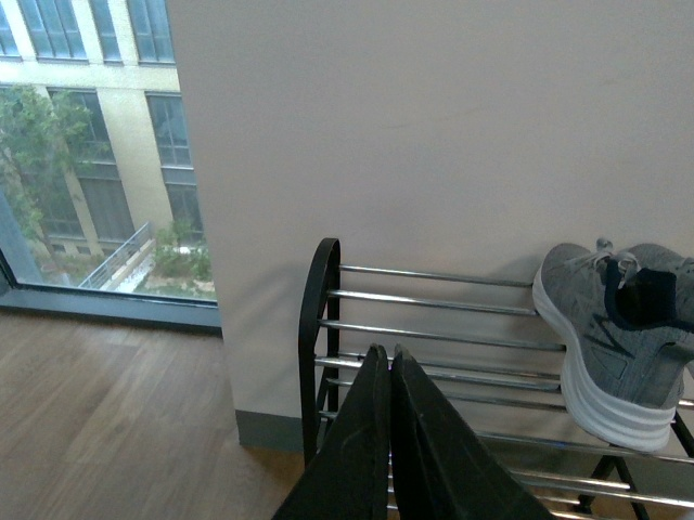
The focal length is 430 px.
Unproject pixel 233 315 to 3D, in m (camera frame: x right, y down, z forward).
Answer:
(-0.179, 0.079, 0.685)

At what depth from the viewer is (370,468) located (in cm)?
6.3

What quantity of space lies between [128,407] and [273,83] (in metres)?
0.848

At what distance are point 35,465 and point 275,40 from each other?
0.938 meters

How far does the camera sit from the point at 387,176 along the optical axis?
0.531 m

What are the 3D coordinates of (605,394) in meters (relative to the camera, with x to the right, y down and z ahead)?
(0.205, 0.102, 0.340)

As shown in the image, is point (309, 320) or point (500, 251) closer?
point (309, 320)

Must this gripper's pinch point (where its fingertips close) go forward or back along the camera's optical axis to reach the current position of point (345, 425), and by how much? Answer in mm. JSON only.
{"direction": "back", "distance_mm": 31}

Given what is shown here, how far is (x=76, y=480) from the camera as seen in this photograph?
2.746 feet

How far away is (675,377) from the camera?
0.310 metres

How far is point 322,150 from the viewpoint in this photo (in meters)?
0.527

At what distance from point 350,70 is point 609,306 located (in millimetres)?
349

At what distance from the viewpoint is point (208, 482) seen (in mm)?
836

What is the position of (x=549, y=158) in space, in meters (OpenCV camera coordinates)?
(0.234, -0.123, 0.496)

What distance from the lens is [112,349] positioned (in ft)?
3.811

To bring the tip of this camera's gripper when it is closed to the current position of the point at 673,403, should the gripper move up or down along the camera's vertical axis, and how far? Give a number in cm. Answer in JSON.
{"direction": "down", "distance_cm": 8.3}

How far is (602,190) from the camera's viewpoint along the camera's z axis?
1.668 feet

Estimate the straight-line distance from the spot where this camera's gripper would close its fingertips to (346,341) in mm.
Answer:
551

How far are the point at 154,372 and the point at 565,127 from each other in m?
1.047

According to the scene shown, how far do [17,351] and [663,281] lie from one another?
55.66 inches

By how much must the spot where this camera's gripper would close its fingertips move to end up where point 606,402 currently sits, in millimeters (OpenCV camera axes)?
(197, 87, 237)

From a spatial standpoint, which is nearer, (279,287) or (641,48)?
(641,48)

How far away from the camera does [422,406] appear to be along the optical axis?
7.5 cm
